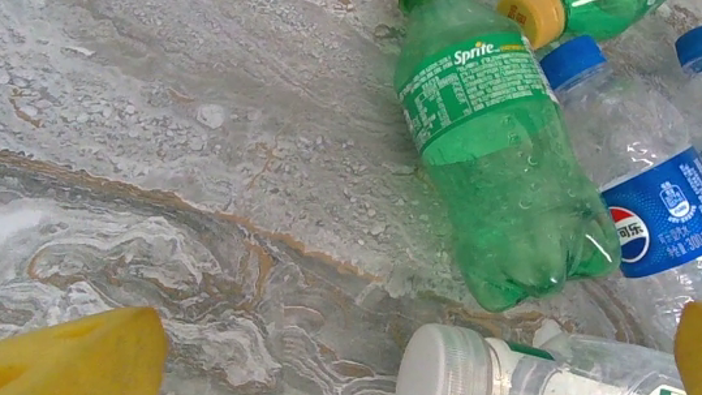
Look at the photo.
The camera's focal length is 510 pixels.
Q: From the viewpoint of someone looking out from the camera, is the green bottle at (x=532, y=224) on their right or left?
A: right
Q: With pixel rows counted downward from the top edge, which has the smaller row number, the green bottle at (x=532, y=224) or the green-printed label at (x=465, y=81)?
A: the green-printed label
